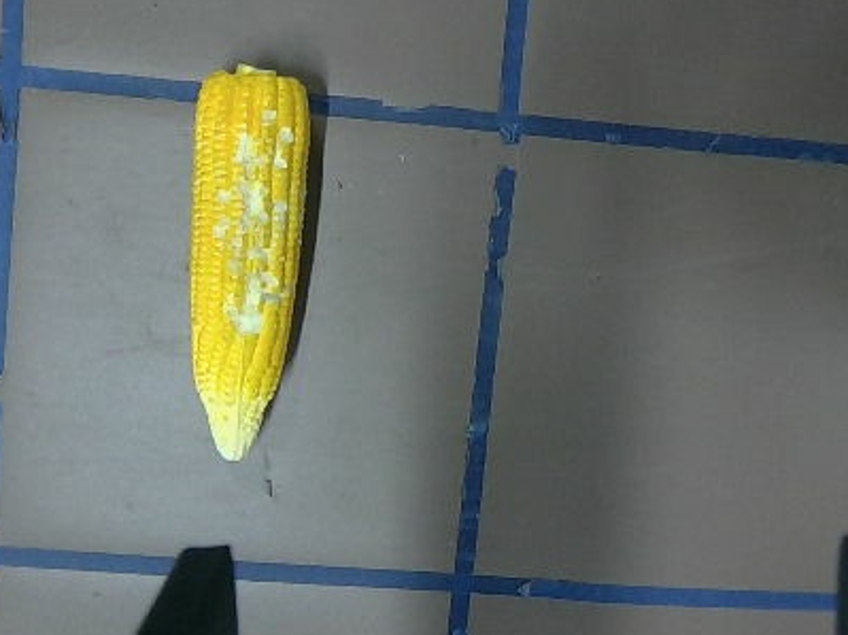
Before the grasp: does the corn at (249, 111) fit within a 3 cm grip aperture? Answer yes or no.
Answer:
No
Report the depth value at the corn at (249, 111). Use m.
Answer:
0.441 m
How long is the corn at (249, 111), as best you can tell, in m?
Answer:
0.189 m
